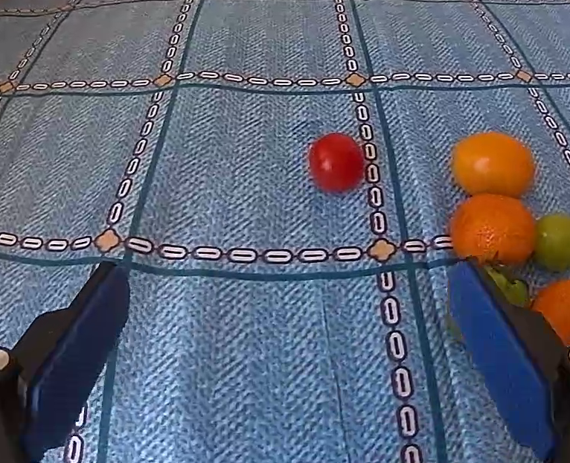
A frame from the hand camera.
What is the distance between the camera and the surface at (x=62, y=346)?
8.0 centimeters
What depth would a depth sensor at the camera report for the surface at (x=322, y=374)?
17.6 centimeters
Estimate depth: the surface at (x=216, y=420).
16.3 centimeters
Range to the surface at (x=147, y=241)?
20.7 centimeters
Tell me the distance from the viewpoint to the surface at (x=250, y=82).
28.0 centimeters
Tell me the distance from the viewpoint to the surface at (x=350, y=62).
29.4 centimeters
